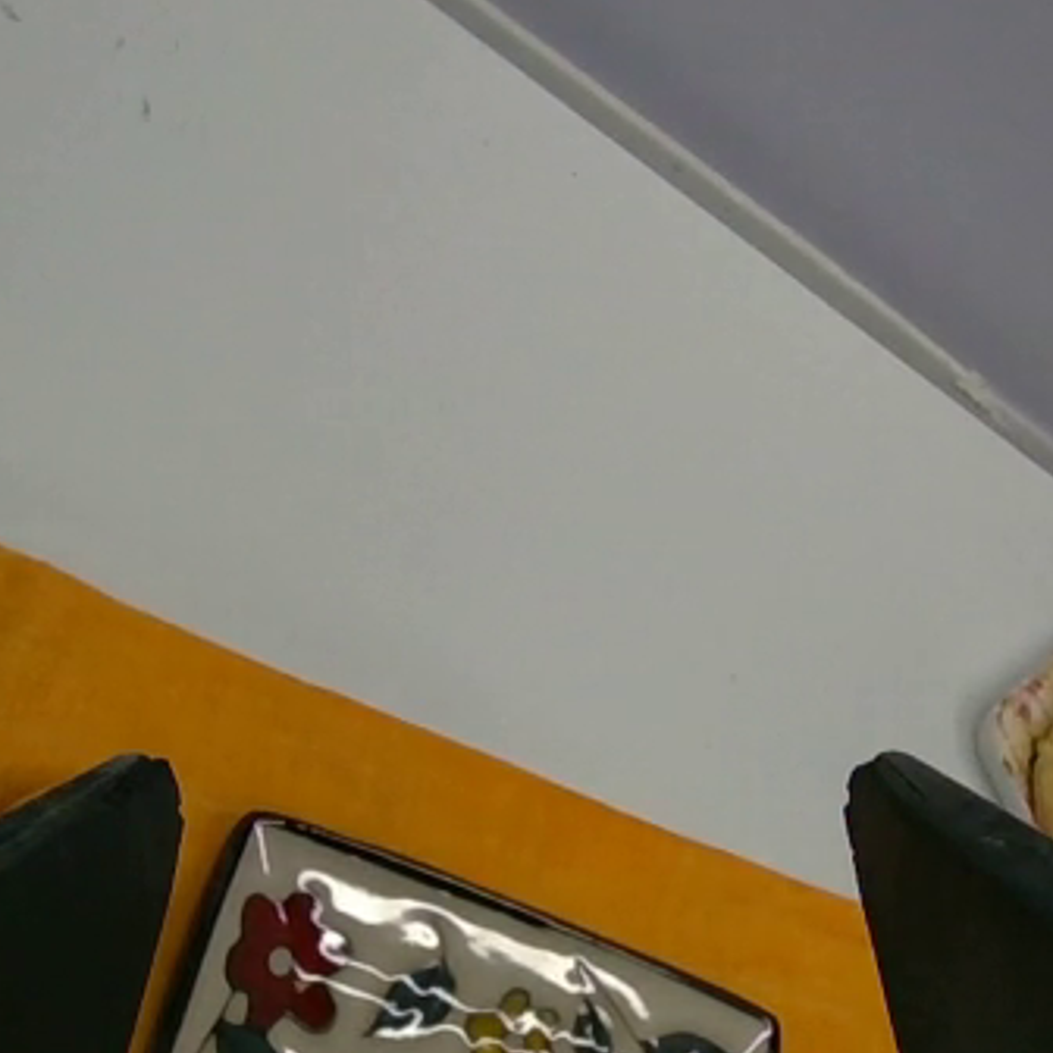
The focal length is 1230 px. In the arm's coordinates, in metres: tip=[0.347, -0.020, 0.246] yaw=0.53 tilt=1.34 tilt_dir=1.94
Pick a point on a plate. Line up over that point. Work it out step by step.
Plate: pixel (584, 1001)
Going straight down, the gripper lands at: (81, 984)
Offset right in the image ≈ 0.157 m
Offset up in the image ≈ 0.004 m
Image right, in the arm's axes = (cos(yaw), sin(yaw)) = (cos(0.53), sin(0.53)) = (0.863, 0.506)
Image up, in the arm's axes = (-sin(yaw), cos(yaw)) = (-0.506, 0.863)
Move = offset right × image right + offset up × image up = 0.157 × (0.863, 0.506) + 0.004 × (-0.506, 0.863) = (0.133, 0.083) m
New position = tip + move = (0.347, -0.020) + (0.133, 0.083) = (0.480, 0.063) m
Distance to move = √(0.133² + 0.083²) = 0.157 m
Lined up already (within 0.02 m)? 0.157 ≥ 0.02, so no
